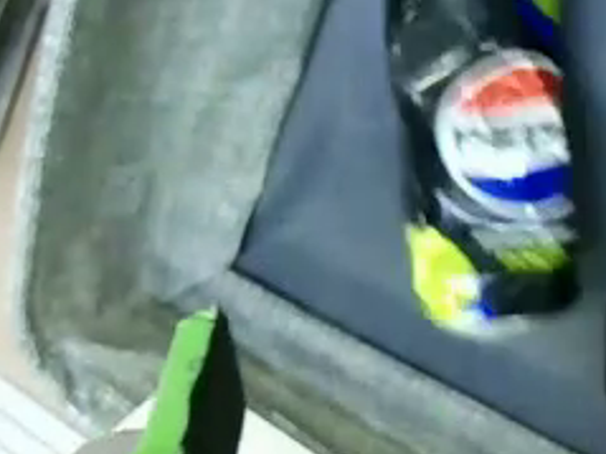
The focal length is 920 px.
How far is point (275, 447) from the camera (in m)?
0.30
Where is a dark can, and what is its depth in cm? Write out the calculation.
Position in the image: (472, 16)
Opposite edges: (403, 146), (565, 136)
Apparent size = √((565 - 403)² + (146 - 136)²) = 162 px
Real size ≈ 4.7 cm
Depth = focal length × real size / apparent size = 920 × 4.7 / 162 = 26.7 cm
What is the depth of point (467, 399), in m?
0.33
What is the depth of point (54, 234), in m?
0.28
